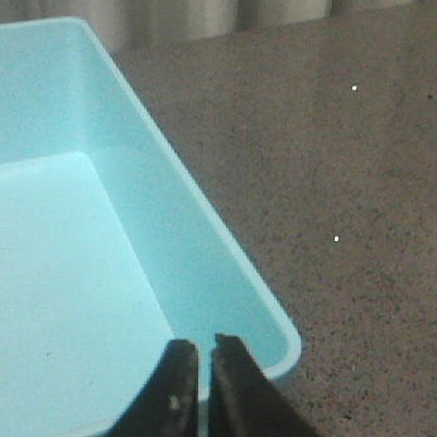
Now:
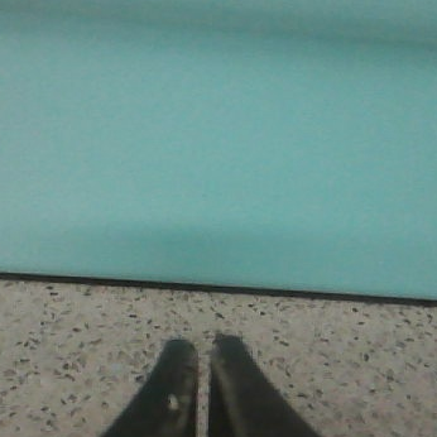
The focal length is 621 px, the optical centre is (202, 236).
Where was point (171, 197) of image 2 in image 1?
out of view
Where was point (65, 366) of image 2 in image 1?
out of view
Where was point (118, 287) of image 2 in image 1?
out of view
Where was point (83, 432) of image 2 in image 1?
out of view
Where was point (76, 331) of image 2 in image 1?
out of view
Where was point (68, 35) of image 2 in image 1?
out of view
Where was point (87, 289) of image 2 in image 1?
out of view
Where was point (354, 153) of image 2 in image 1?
out of view
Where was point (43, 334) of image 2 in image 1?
out of view
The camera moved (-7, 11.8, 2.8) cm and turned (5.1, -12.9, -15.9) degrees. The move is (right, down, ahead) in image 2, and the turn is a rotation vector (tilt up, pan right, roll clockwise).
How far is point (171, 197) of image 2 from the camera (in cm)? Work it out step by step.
Same point in image 1: out of view, so can't triangulate
Depth ≈ 17.8 cm
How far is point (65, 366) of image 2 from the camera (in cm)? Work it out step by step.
Same point in image 1: out of view, so can't triangulate
Depth ≈ 17.6 cm
